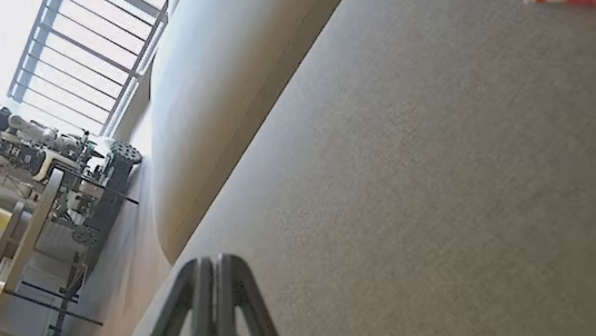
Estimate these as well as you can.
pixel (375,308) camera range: 23 cm.
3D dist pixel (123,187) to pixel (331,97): 307 cm.
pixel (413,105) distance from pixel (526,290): 12 cm.
